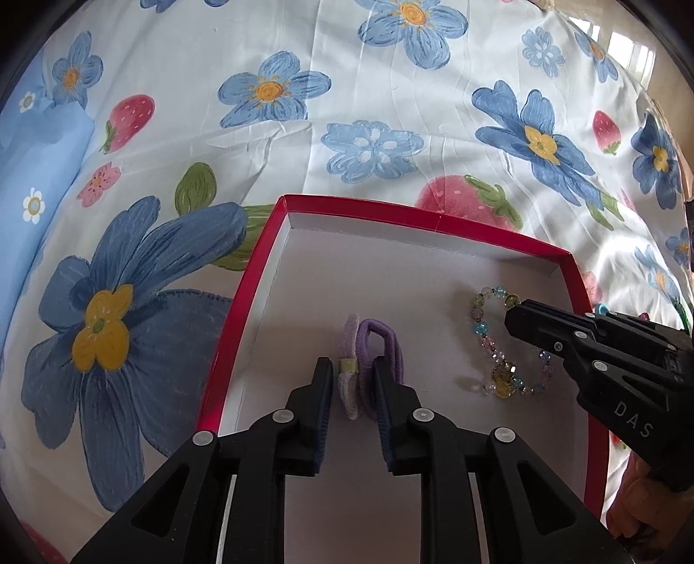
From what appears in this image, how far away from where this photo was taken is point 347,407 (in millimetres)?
111

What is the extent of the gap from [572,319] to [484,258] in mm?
77

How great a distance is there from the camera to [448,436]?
6.7 cm

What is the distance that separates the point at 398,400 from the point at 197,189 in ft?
0.838

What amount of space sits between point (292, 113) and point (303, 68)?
0.079 m

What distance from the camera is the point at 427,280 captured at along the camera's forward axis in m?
0.159

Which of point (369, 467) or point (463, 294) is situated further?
point (463, 294)

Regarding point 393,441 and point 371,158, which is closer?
point 393,441

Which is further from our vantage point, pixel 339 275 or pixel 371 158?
pixel 371 158

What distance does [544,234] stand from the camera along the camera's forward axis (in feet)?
0.702

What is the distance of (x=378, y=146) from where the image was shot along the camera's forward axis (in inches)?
10.08

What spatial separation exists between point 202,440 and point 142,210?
0.251 m

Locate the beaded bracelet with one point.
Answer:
(488, 342)

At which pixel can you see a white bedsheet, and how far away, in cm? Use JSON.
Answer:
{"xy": [390, 79], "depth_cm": 27.1}

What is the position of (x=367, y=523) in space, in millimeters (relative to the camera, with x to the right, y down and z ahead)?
(7, 105, 91)

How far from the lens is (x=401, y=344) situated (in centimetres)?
13.8

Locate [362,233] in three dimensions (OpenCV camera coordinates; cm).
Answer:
(0.7, -4.0, 16.5)

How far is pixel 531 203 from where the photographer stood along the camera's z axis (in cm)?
23.1

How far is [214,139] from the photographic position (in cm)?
23.7
